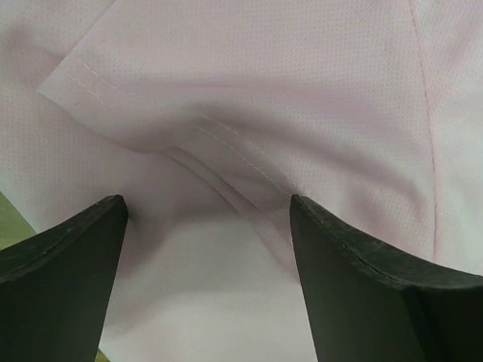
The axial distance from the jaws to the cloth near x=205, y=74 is 3 centimeters.
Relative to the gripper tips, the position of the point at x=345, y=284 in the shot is lower.
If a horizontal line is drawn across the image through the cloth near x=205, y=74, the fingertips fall below it.
